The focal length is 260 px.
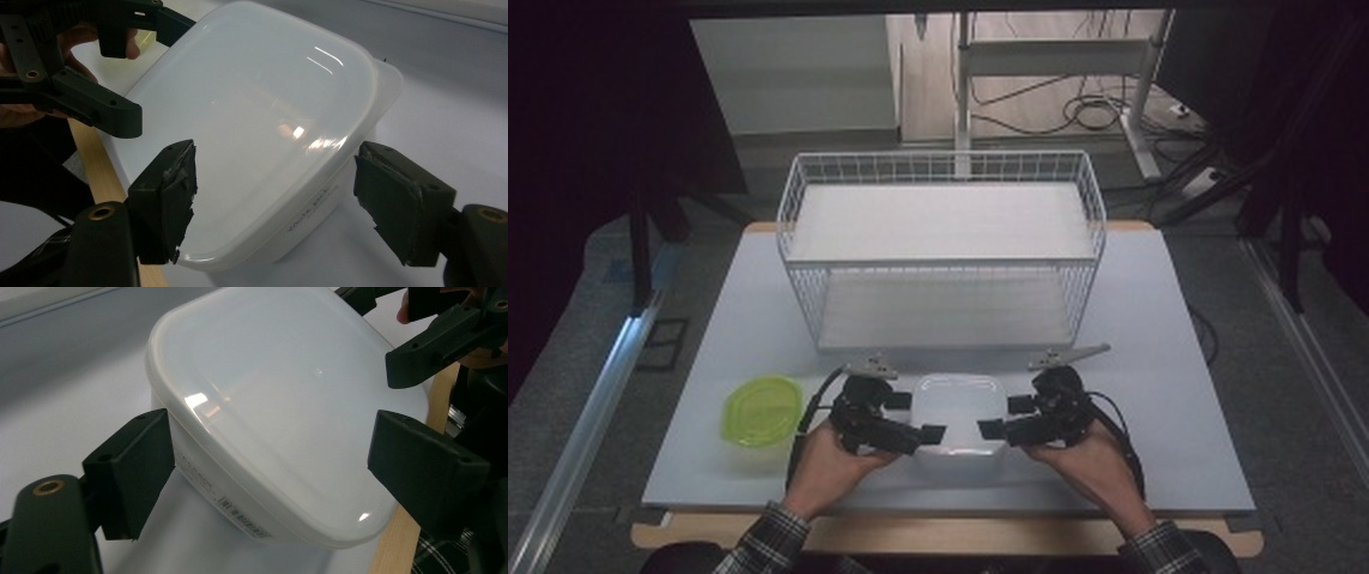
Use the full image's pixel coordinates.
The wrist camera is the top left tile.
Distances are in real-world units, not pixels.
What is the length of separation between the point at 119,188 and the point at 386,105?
21.8 centimetres

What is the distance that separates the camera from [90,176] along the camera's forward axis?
9.86 inches

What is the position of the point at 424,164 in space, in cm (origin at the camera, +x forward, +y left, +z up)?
(13.4, -8.8, -1.1)

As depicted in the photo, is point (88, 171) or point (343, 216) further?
point (88, 171)

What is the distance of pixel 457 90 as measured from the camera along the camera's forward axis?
0.14 m

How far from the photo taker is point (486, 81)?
13.8 centimetres

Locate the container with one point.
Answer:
(257,119)

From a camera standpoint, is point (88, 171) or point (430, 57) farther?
point (88, 171)

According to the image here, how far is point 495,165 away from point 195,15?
11.64 inches

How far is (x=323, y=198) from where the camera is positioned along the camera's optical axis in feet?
0.48

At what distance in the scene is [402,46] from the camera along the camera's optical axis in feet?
0.55

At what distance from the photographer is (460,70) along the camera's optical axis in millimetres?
146

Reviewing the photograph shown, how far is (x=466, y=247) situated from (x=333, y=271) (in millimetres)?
86

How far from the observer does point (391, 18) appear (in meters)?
0.18

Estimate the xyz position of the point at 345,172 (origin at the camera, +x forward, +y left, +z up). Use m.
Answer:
(0.148, -0.052, -0.017)

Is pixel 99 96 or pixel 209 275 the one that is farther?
pixel 209 275

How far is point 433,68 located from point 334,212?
0.10 meters

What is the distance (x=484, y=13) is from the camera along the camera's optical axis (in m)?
0.14
